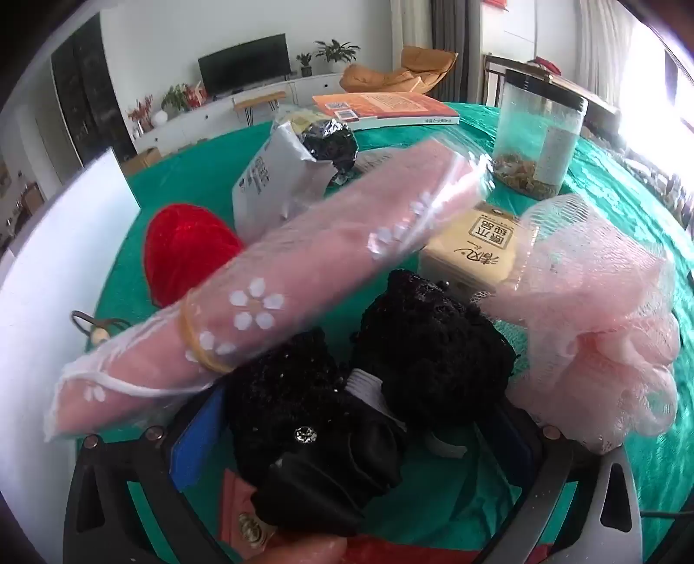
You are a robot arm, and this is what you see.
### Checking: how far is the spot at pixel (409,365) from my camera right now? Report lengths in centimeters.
7.7 cm

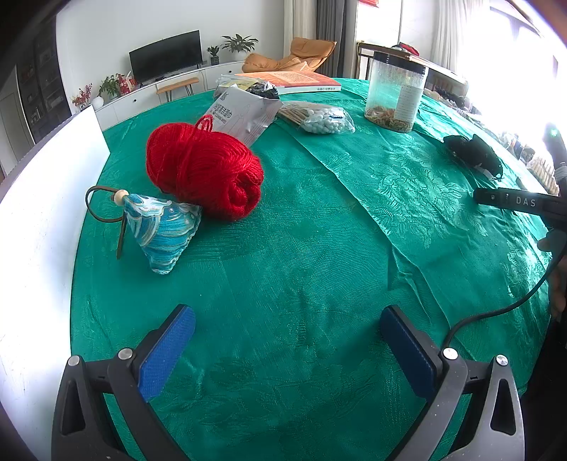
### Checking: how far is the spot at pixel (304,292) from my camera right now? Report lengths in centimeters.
12.2 cm

